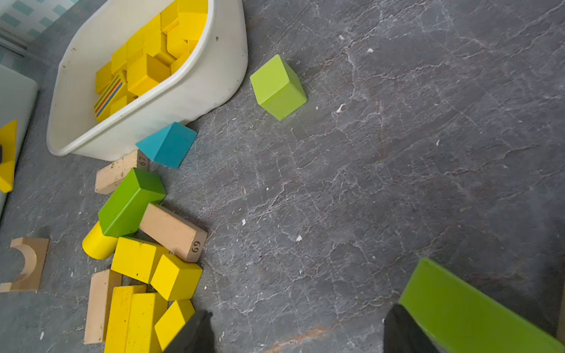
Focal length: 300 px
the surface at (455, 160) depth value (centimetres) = 17.4
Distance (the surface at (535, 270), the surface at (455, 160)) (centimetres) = 6.4
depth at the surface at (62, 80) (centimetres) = 36.9
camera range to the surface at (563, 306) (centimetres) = 13.0
